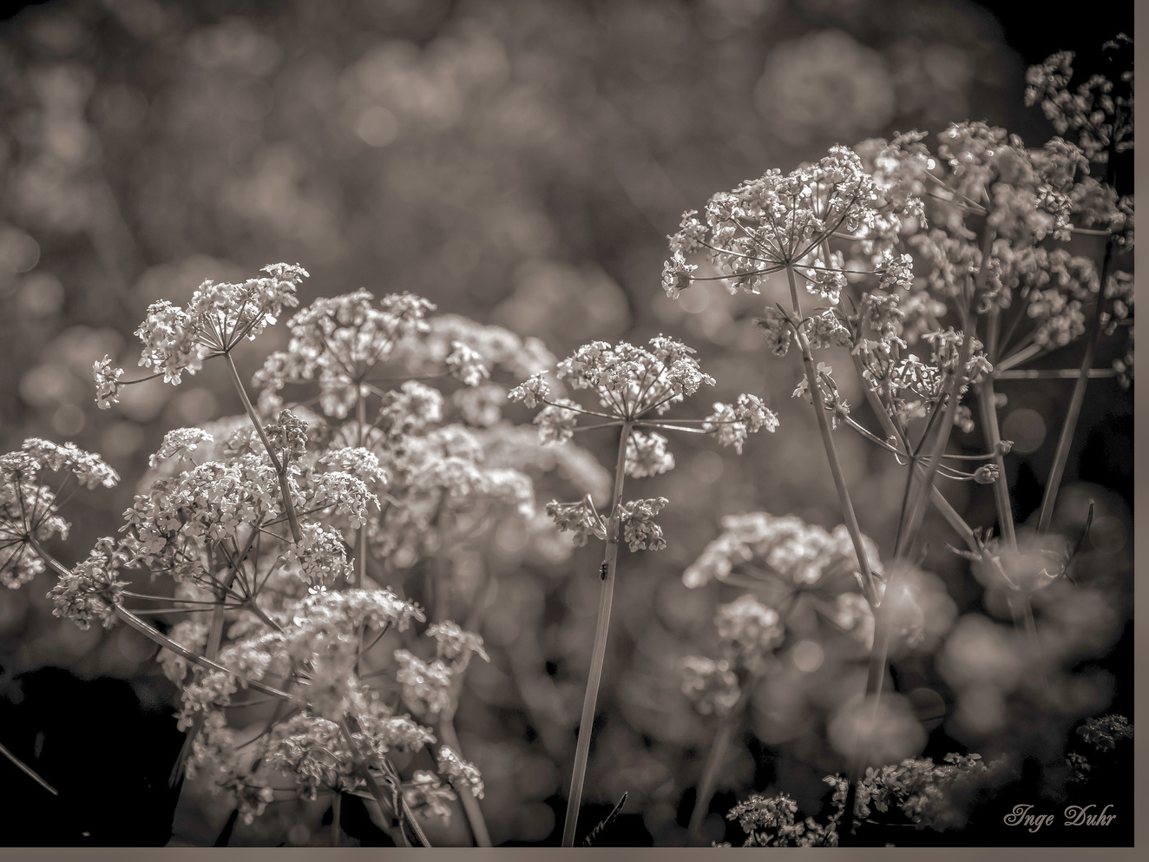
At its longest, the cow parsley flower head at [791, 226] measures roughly 57 millimetres.
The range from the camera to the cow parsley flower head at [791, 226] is 193 millimetres.
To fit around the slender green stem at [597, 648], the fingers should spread 3 millimetres.
